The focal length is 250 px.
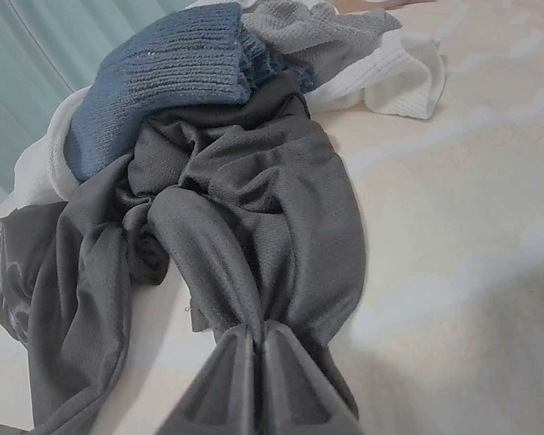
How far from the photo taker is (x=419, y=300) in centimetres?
8.1

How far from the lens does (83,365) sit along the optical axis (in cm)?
9.8

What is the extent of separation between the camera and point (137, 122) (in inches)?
5.45

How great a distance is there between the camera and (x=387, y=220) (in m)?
0.106

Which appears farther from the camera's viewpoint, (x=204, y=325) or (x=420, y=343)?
(x=204, y=325)

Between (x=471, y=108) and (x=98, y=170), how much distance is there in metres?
0.255

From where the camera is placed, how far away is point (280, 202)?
0.383 feet

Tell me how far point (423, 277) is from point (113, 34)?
5.409 ft

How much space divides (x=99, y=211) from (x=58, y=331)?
0.260 ft

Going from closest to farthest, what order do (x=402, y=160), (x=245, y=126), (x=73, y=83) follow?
(x=402, y=160), (x=245, y=126), (x=73, y=83)

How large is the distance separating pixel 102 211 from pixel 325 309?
14.6 cm

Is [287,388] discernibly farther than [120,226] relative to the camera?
No

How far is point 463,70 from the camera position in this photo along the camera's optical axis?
149mm

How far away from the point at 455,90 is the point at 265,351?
190 millimetres

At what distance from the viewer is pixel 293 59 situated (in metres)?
0.153

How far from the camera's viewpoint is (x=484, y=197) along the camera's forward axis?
91mm

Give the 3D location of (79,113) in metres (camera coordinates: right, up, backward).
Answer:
(-0.156, 0.083, -0.160)

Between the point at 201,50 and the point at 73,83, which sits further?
the point at 73,83

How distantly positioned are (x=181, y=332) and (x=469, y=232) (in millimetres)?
131

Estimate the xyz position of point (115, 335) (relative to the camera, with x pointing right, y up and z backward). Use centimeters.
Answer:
(-6.9, -5.5, -9.7)

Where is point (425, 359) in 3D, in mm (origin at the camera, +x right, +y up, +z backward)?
(49, -45, -69)

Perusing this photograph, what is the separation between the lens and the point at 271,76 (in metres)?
0.150

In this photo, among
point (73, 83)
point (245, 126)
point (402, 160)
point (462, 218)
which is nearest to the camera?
point (462, 218)
